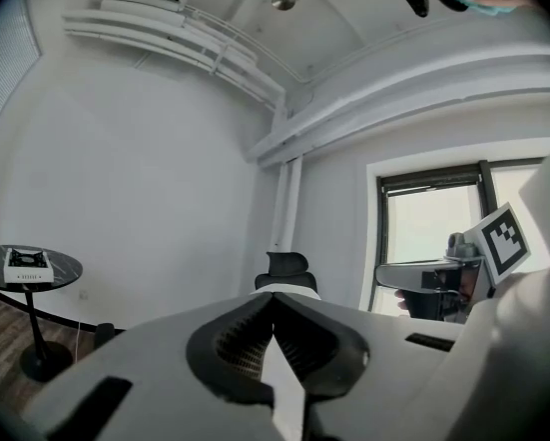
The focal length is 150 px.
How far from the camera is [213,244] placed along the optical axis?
4.728 ft

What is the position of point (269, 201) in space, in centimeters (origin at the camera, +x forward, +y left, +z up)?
(190.2, 7.6, 24.2)

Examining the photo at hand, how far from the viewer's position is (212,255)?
1430 millimetres

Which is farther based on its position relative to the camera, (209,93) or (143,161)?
(209,93)

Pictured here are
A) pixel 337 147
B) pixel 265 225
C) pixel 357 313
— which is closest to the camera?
pixel 357 313

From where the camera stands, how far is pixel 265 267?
182.6 cm

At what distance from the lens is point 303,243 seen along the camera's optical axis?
1.438 meters

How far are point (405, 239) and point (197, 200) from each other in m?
1.935

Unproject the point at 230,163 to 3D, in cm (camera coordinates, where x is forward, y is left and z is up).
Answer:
(157.7, 49.9, 63.7)

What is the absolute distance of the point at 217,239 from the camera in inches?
57.99

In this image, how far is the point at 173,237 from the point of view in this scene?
1.206 metres

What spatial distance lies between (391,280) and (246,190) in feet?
5.482

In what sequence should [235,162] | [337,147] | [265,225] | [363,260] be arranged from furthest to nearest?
[265,225] → [235,162] → [337,147] → [363,260]

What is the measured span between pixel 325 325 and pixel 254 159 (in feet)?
5.892

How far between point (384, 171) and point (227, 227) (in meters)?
1.612

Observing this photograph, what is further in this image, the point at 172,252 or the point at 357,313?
the point at 172,252

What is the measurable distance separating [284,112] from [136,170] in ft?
5.400

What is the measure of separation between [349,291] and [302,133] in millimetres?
1399

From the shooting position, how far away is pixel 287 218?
139.9 centimetres

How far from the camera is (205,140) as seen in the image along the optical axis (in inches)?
54.87

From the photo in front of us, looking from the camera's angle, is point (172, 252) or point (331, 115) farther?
point (172, 252)

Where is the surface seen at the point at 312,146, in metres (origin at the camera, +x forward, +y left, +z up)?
(1.243, -0.340, 0.658)

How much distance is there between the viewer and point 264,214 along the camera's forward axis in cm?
184.7
